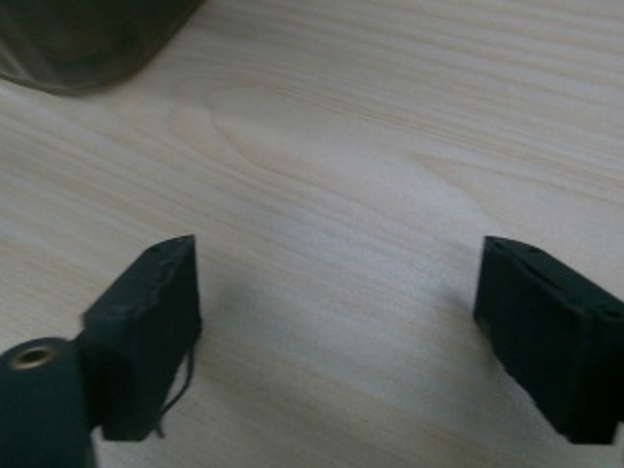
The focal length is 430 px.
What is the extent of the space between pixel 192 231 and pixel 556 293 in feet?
0.289

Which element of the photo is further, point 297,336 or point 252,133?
point 252,133

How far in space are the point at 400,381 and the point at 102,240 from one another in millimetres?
87

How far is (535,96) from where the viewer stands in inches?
5.49

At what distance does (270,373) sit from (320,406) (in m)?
0.014

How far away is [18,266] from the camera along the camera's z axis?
0.368 feet

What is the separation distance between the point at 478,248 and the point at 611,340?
0.055 meters

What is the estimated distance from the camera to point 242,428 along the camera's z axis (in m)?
0.095

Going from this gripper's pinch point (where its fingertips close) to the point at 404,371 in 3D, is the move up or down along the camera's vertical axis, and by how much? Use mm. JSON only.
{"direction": "down", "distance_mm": 26}

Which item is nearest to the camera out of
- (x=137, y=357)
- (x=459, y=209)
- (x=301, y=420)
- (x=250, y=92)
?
(x=137, y=357)

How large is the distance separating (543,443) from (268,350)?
0.065 metres

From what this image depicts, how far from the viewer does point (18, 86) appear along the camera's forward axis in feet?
0.459

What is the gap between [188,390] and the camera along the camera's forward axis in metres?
0.099

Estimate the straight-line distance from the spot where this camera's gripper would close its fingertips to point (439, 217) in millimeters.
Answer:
33

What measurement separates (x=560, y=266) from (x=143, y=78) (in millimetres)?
136

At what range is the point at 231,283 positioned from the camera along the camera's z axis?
0.110 m

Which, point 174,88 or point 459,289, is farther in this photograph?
point 174,88

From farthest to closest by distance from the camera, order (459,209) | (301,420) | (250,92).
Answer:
(250,92), (459,209), (301,420)

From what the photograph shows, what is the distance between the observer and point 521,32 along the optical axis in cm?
15.3

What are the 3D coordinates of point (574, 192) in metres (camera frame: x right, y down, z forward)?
(0.074, -0.012, 0.122)

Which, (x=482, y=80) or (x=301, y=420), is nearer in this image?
(x=301, y=420)

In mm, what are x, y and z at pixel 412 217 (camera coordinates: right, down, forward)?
(28, -5, 119)

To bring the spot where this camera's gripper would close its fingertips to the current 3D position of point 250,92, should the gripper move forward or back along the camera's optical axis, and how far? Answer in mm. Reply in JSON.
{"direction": "forward", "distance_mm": 28}

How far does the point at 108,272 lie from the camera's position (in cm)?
11.2

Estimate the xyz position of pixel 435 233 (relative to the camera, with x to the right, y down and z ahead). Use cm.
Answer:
(3.4, 0.0, 11.7)

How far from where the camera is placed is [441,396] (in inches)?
3.87

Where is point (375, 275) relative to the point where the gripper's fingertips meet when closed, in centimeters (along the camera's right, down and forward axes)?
(1.1, 0.4, -0.1)
